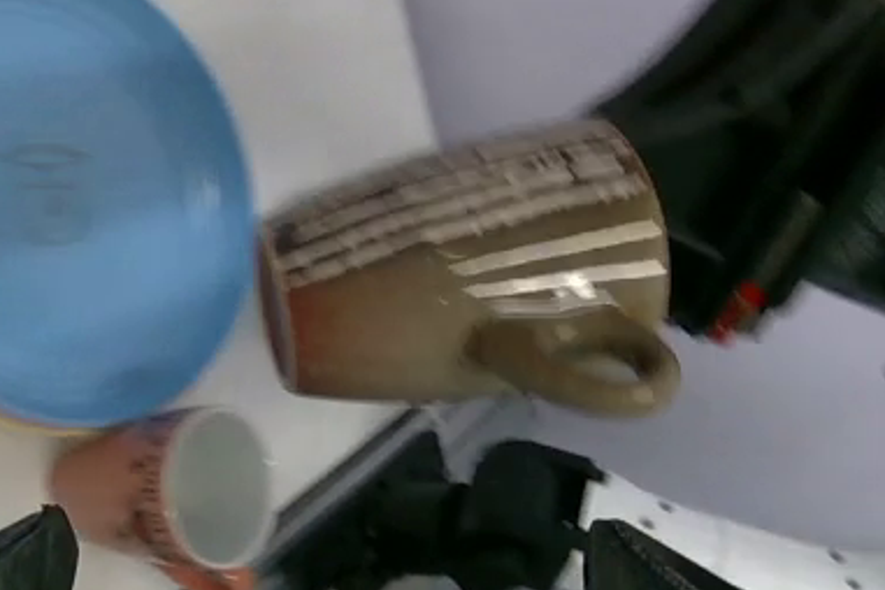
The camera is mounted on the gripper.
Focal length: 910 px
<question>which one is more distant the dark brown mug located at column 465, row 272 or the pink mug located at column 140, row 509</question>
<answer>The pink mug.</answer>
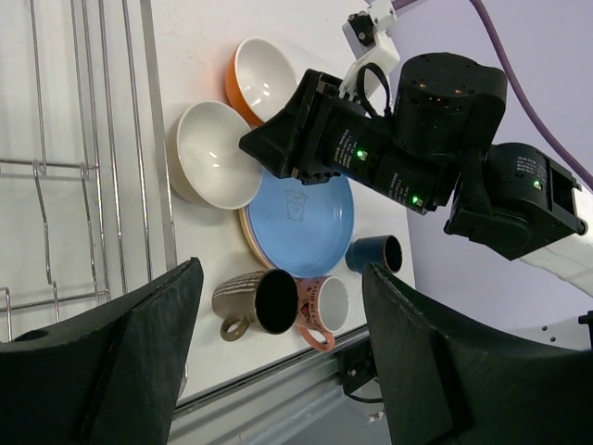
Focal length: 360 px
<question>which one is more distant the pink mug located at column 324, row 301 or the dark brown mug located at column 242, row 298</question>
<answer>The pink mug.</answer>
